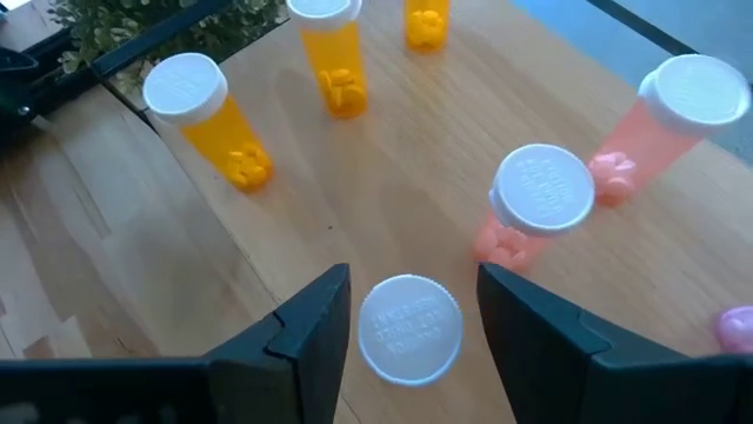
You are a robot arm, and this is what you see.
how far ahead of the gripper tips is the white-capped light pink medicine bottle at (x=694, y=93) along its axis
2.2 cm
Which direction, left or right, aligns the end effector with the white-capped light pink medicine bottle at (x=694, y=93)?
right
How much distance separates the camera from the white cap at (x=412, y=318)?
9.2 cm
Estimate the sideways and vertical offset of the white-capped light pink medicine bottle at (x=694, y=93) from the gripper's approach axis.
right by 8.2 cm / up by 4.9 cm
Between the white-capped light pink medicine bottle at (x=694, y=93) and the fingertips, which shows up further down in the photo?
the fingertips
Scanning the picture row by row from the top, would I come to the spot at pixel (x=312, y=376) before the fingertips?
no
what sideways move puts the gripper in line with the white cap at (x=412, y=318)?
left by 0.4 cm
